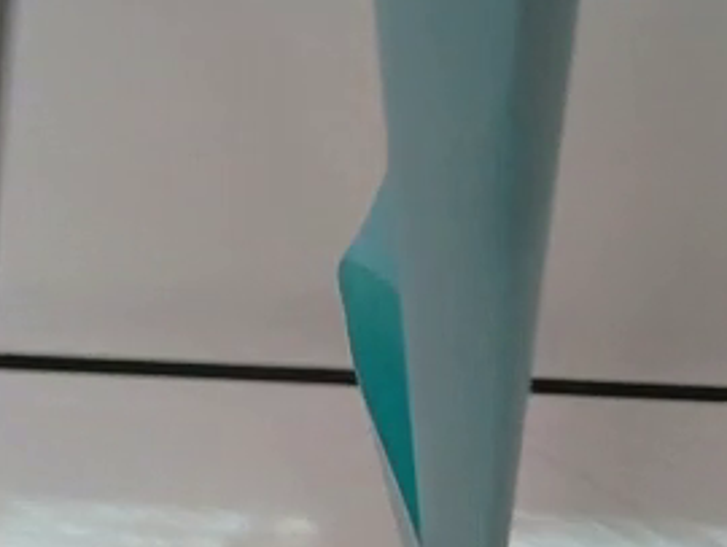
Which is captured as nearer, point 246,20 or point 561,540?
point 561,540

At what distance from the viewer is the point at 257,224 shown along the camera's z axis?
0.795ft

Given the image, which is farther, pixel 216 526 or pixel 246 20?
pixel 246 20

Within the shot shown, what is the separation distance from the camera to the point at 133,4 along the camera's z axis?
25.3 cm

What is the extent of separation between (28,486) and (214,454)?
4.0 cm

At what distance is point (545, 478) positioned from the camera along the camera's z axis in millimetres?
231

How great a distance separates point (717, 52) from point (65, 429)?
0.563 ft

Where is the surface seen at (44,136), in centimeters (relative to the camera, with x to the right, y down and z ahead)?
(-7.1, -3.0, 24.6)

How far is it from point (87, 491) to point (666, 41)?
0.17 metres

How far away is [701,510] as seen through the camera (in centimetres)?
22.9

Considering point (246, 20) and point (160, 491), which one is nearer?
point (160, 491)

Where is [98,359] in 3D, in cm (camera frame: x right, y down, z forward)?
(-5.8, 1.9, 23.6)

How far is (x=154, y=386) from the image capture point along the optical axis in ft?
0.77

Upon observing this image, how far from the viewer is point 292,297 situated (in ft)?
0.78

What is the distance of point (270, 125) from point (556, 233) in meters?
0.07

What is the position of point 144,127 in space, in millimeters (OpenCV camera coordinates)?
(-49, -32, 247)

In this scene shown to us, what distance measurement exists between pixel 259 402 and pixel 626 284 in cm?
8.7

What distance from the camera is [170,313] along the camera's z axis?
0.782 ft

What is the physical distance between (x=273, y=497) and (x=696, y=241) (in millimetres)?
112

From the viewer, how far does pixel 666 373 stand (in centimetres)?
23.6

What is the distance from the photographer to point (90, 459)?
232 mm
